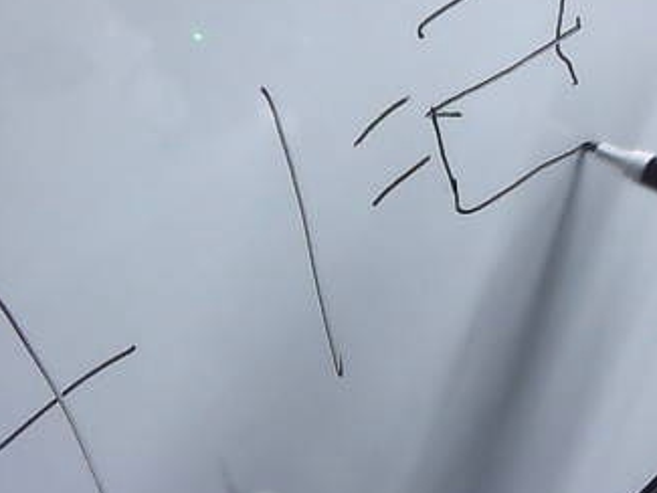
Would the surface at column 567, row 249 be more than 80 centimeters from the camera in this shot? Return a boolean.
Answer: false
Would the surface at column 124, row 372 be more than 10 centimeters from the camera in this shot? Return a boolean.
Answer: true
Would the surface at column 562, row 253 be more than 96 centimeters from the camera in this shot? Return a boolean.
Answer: false
